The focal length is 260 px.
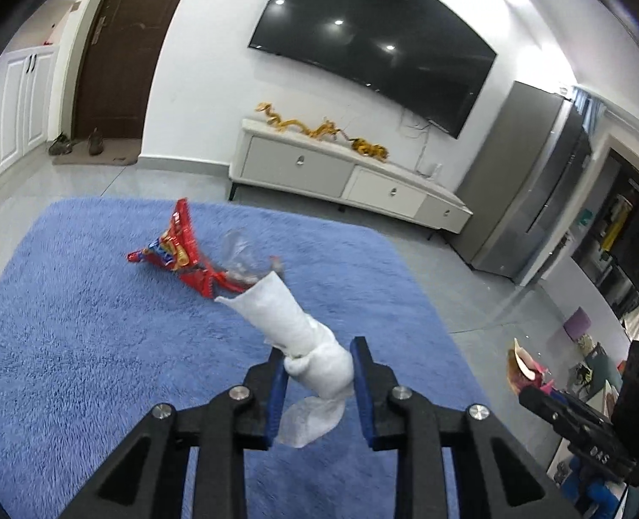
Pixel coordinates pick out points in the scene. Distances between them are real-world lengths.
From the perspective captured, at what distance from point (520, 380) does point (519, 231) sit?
2.23m

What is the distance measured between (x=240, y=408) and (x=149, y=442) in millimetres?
35

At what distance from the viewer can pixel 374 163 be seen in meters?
1.47

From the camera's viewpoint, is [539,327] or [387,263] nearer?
[387,263]

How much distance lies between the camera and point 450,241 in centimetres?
211.1

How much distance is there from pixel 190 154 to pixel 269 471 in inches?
63.95

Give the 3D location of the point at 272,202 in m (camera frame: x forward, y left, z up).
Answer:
(1.467, 0.274, 0.334)

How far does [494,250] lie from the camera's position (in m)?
1.78

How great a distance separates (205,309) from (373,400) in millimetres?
189

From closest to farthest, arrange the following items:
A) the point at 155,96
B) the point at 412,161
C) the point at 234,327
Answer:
the point at 234,327 → the point at 155,96 → the point at 412,161

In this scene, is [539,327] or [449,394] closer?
[449,394]

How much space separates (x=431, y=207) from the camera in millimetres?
1740

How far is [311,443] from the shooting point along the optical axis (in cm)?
16.1

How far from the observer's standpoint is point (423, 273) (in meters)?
1.51

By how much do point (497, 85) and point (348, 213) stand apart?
1756 mm

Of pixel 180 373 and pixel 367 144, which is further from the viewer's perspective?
pixel 367 144

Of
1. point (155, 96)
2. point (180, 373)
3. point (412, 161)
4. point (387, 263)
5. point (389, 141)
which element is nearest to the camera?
point (180, 373)

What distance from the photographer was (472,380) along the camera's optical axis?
268 mm

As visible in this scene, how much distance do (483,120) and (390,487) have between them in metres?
2.41

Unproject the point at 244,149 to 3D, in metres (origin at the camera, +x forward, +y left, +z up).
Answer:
(1.159, 0.365, 0.542)

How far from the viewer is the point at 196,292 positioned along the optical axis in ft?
0.76

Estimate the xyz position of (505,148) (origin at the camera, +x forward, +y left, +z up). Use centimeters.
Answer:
(158.0, -150.8, 93.8)

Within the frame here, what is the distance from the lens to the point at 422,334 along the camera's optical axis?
0.30 metres
